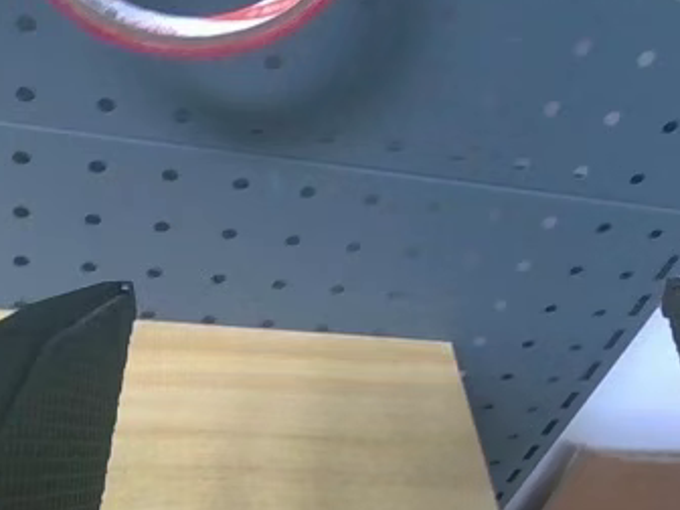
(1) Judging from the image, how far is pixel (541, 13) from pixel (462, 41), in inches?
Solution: about 1.0 inches
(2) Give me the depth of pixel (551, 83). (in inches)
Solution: about 10.3 inches
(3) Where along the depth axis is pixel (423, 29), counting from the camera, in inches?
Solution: about 9.5 inches
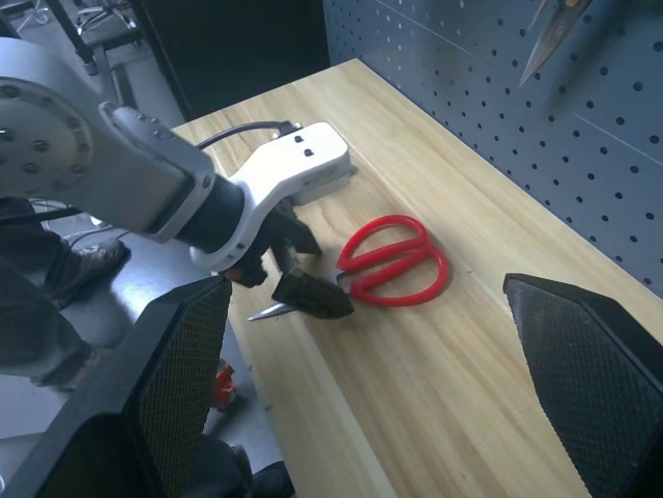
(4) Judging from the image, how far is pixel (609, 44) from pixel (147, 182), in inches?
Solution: about 10.8 inches
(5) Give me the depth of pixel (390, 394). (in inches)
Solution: about 10.9 inches
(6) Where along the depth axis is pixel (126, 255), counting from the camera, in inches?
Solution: about 52.4 inches
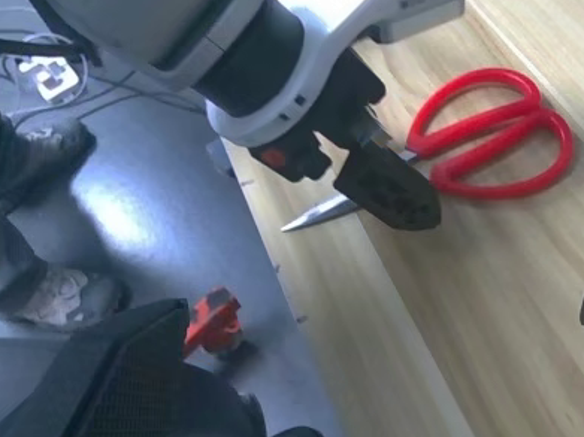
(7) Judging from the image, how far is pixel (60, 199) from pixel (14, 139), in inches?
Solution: about 6.0 inches
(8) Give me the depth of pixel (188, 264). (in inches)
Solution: about 45.8 inches
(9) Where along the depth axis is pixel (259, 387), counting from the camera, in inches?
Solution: about 39.3 inches
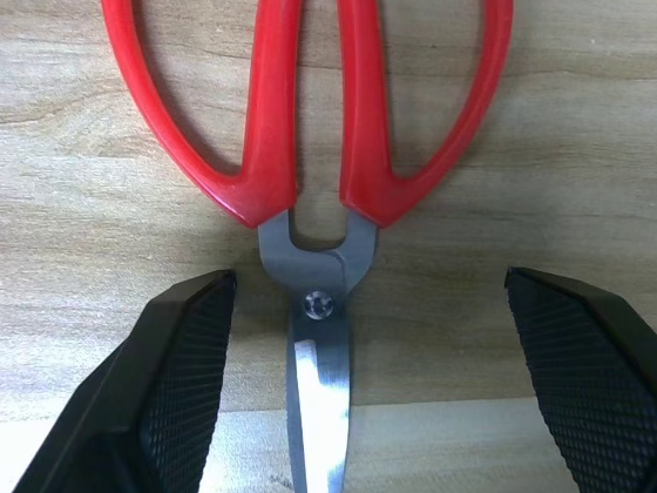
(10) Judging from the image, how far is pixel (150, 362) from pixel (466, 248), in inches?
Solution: about 2.9 inches
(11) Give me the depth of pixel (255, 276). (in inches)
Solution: about 4.1 inches
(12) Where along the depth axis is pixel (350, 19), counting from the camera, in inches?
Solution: about 3.9 inches
